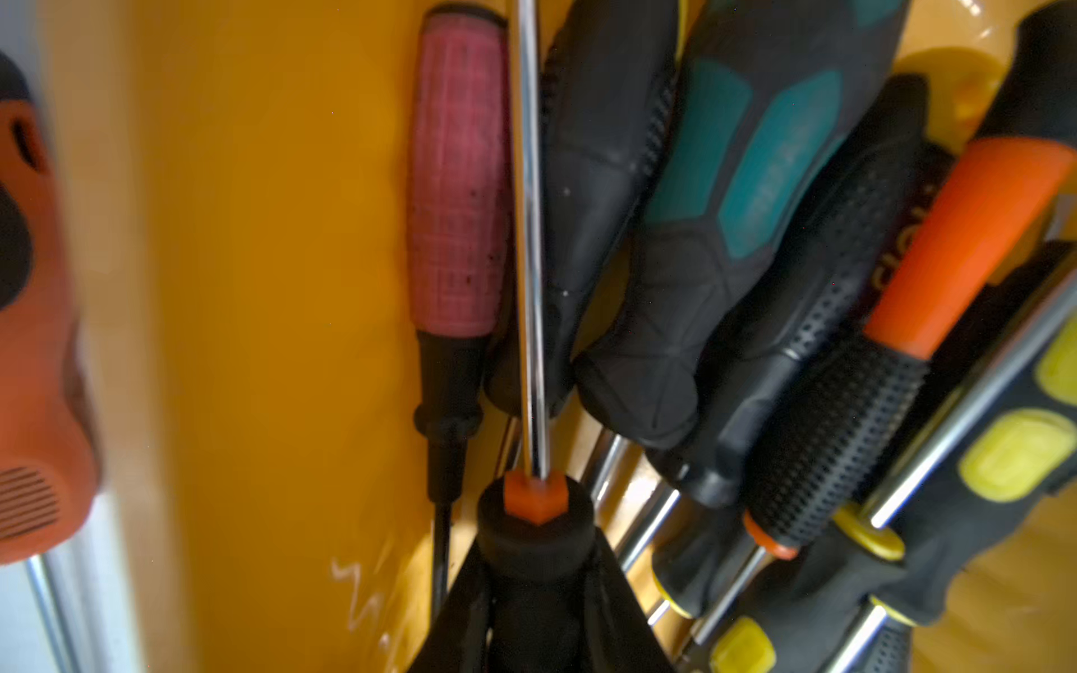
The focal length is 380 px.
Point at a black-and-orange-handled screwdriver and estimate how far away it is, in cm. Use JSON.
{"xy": [458, 180], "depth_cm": 6.8}
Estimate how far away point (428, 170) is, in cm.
6.8
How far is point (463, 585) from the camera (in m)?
0.073
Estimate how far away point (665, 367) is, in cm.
7.4
